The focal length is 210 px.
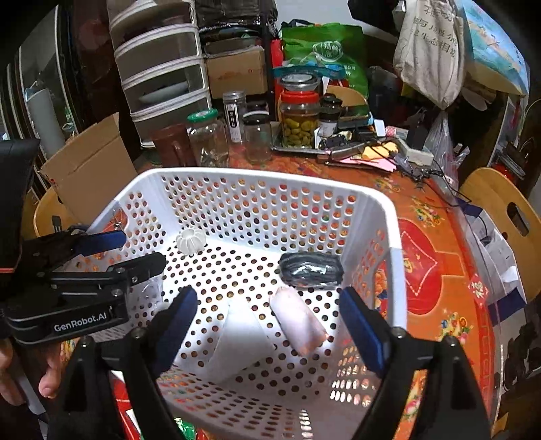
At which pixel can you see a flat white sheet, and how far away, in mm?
(240, 338), 204 mm

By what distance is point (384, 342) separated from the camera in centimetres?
6.5

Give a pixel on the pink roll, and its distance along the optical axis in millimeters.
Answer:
(299, 322), 191 millimeters

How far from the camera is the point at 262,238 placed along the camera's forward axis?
0.272m

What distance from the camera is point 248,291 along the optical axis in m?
0.245

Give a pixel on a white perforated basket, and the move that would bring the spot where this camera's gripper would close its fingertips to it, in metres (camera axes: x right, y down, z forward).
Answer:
(271, 176), offset (0.001, -0.094, 0.078)

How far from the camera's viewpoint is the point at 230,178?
224 mm

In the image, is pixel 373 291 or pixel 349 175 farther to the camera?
pixel 349 175

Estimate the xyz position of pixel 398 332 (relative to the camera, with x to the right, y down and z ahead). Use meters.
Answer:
(0.055, 0.042, 0.068)

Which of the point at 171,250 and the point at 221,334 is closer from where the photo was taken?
the point at 221,334

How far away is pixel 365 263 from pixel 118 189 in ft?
1.850

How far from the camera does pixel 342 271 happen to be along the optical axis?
0.221 m

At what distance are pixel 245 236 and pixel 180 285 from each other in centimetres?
11.2

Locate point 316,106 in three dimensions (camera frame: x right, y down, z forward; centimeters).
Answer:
(11.0, -29.0, 40.5)

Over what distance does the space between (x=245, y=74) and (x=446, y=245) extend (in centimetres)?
88.7

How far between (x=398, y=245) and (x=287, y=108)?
0.411 m

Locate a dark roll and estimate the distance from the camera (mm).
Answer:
(311,269), 219 mm

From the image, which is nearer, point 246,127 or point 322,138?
point 246,127

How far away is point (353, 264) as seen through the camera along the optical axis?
8.99 inches

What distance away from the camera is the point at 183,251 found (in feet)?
0.922

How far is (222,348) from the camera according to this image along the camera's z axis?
198 mm
